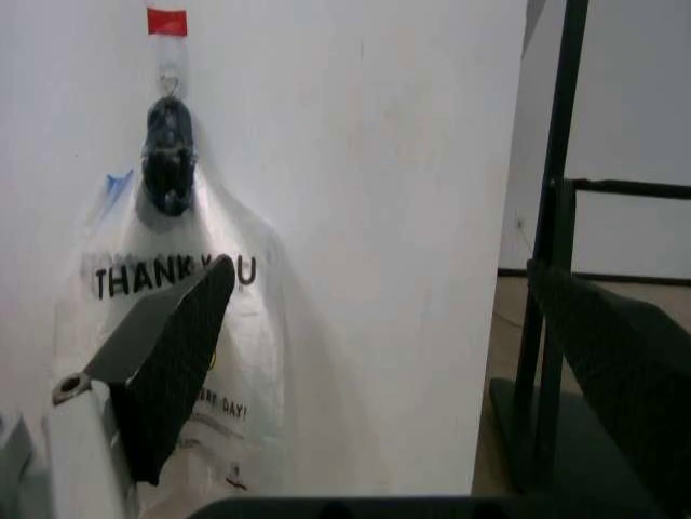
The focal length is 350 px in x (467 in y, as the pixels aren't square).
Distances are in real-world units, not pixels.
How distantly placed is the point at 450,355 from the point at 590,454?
0.592 meters

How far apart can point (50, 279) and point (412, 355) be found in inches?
21.27

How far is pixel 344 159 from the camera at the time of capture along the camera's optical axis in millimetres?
517

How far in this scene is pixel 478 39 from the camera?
1.702 ft

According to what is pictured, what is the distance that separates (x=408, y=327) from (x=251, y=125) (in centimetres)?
33.1

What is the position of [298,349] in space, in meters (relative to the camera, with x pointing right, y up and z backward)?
(-0.068, -0.103, -0.544)

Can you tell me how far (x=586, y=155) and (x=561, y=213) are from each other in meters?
1.270

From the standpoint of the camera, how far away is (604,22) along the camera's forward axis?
1728mm

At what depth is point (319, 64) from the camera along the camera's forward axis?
495 mm

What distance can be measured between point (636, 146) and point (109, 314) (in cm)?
237.2

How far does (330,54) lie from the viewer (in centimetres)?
49.5

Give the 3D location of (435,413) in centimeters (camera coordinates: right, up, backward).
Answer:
(15.7, -19.2, -58.9)

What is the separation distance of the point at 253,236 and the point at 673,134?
2.333 metres

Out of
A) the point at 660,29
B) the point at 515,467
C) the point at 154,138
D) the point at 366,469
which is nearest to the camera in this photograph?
the point at 154,138

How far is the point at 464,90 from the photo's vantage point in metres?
0.526

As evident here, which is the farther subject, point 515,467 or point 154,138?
point 515,467

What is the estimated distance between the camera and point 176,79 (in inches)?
18.53

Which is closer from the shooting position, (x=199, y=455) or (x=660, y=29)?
(x=199, y=455)

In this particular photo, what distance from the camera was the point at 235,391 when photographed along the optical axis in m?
0.450

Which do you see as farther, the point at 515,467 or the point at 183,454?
the point at 515,467

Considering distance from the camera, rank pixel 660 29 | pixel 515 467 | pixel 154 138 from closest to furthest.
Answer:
pixel 154 138, pixel 515 467, pixel 660 29

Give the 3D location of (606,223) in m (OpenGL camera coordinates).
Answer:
(1.490, 0.160, -1.956)

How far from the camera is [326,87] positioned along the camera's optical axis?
1.642ft
